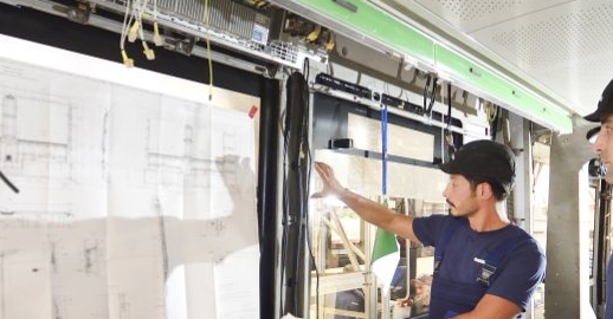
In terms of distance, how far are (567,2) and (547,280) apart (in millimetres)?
2450

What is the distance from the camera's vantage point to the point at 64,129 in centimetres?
151

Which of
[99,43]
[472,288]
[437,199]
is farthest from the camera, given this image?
[437,199]

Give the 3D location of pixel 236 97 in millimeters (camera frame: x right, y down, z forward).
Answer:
(-279, -227, 2107)

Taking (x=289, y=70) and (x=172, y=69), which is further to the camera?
(x=289, y=70)

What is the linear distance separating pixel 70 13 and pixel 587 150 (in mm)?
3228

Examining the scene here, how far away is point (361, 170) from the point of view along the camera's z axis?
2721 mm

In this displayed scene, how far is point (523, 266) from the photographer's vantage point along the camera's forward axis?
6.27 feet

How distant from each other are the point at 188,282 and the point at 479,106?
262 centimetres

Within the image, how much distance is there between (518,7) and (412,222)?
1.02m

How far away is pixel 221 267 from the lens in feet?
6.22

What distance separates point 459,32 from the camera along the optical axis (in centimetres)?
207

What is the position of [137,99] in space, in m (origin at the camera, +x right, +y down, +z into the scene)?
(-0.53, -0.17, 1.68)

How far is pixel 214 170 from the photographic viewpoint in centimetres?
190

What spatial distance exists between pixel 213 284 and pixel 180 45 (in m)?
0.85

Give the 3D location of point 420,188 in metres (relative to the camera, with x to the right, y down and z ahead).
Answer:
(0.69, 0.20, 3.08)

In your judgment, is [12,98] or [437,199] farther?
[437,199]

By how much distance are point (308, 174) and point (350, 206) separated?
29 cm

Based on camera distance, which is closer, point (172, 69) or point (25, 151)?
point (25, 151)

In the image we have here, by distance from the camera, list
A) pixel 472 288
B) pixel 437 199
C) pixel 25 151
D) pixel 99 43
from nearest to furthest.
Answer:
pixel 25 151
pixel 99 43
pixel 472 288
pixel 437 199

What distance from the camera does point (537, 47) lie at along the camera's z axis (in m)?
2.19

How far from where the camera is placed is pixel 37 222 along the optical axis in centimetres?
142

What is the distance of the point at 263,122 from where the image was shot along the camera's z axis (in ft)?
7.19
